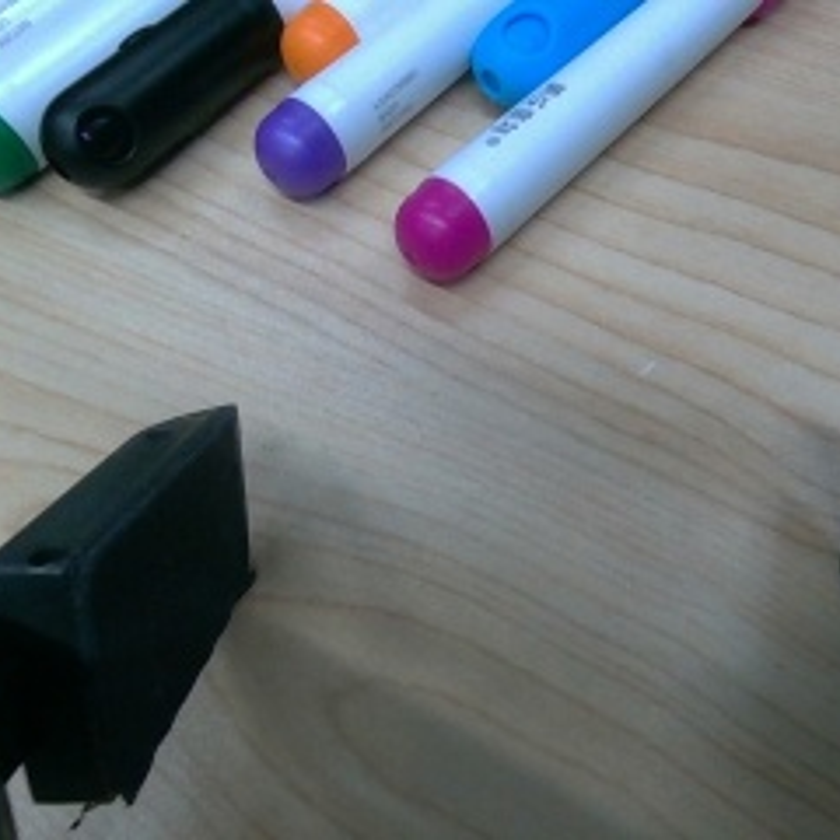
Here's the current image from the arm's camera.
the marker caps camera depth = 11.4 centimeters
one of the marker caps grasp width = 1.4 centimeters
